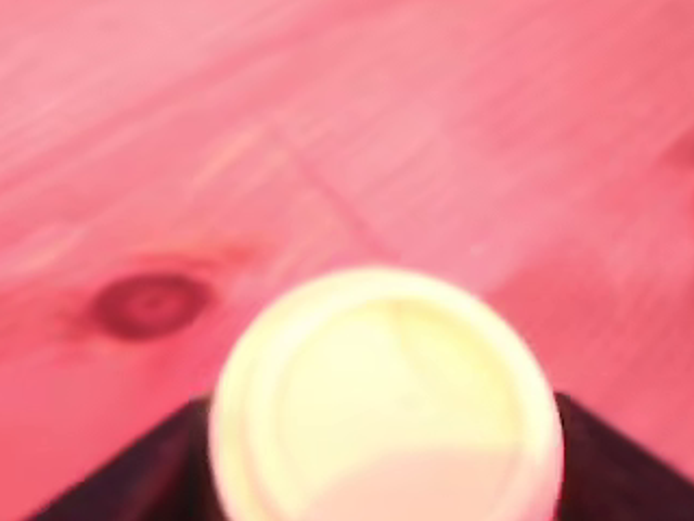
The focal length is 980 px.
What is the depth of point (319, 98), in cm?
16.4
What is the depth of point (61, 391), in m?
0.134
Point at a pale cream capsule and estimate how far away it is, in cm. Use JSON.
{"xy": [387, 448], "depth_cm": 9.5}
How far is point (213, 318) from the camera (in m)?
0.142
